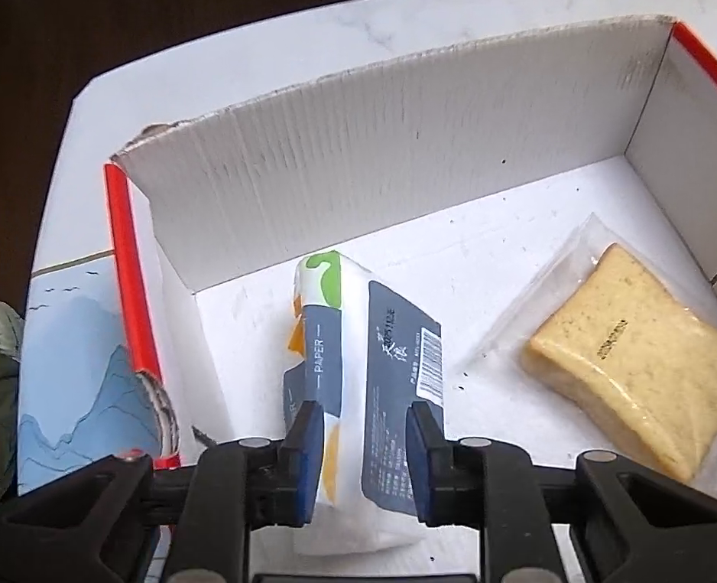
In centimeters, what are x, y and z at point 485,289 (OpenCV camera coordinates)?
(6.5, -0.1, 29.2)

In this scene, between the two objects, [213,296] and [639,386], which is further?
[213,296]

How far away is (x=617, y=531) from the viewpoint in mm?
69

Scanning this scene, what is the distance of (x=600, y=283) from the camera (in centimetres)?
26.1

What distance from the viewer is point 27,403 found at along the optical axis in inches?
10.77

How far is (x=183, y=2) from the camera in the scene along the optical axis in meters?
1.650

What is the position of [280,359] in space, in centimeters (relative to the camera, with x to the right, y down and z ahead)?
(-3.9, 3.3, 28.0)

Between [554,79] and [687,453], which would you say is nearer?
[687,453]

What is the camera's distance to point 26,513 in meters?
0.072

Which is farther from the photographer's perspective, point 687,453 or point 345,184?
point 345,184

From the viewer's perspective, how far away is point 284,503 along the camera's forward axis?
0.101 meters

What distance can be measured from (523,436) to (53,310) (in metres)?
0.264

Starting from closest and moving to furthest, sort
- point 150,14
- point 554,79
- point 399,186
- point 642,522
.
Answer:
point 642,522, point 554,79, point 399,186, point 150,14

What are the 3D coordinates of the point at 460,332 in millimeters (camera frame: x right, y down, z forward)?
(51, 20, 282)

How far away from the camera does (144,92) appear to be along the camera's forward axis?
383 mm

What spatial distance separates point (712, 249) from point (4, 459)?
1.905ft

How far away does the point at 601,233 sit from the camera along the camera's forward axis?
0.294 meters

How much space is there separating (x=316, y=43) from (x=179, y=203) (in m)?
0.218

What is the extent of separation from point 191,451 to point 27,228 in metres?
1.337

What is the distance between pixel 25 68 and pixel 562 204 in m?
1.891

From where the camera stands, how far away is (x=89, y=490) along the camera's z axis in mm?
84

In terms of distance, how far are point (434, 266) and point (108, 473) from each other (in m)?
0.232

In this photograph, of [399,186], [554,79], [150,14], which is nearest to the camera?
[554,79]
